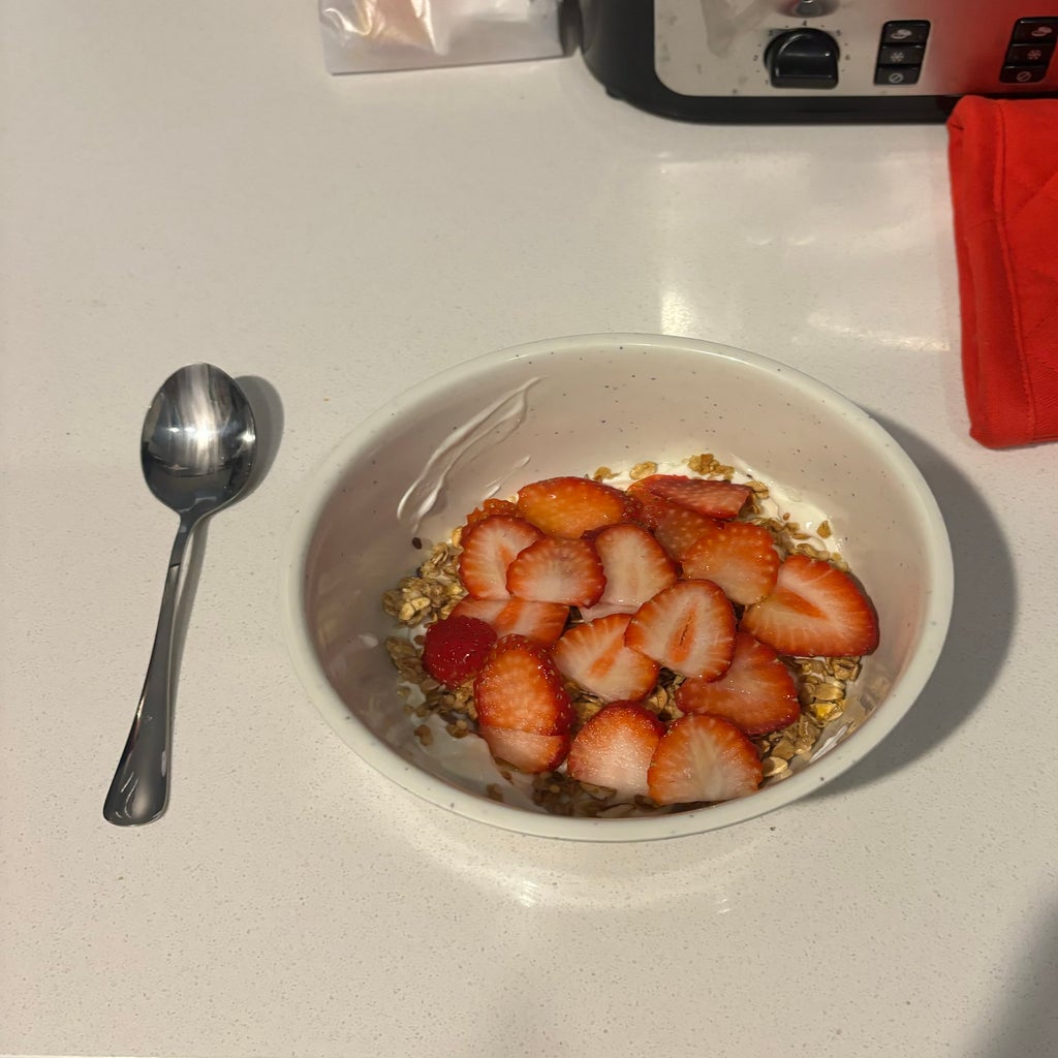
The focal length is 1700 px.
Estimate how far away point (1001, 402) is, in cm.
55.6
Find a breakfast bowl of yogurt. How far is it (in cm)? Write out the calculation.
Pixel: (617, 588)
Opposite edges: (283, 599), (951, 578)
Size in pixels = √((951 - 283)² + (599 - 578)²) = 668 px
Actual size ≈ 20.3 cm
Distance = focal length × actual size / size in pixels = 1700 × 20.3 / 668 = 51.7 cm
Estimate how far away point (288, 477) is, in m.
0.584
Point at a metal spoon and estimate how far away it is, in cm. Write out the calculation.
Pixel: (194, 488)
Opposite edges: (131, 825), (211, 364)
Size in pixels = √((211 - 131)² + (825 - 364)²) = 468 px
Actual size ≈ 15.8 cm
Distance = focal length × actual size / size in pixels = 1700 × 15.8 / 468 = 57.4 cm
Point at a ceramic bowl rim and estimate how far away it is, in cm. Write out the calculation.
Pixel: (619, 826)
Opposite edges: (285, 609), (946, 609)
Size in pixels = 946 - 285 = 661 px
Actual size ≈ 18.2 cm
Distance = focal length × actual size / size in pixels = 1700 × 18.2 / 661 = 46.8 cm
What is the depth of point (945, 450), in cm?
56.6
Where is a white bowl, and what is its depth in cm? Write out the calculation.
Pixel: (586, 435)
Opposite edges: (284, 562), (935, 503)
Size in pixels = √((935 - 284)² + (562 - 503)²) = 654 px
Actual size ≈ 20.1 cm
Distance = focal length × actual size / size in pixels = 1700 × 20.1 / 654 = 52.2 cm
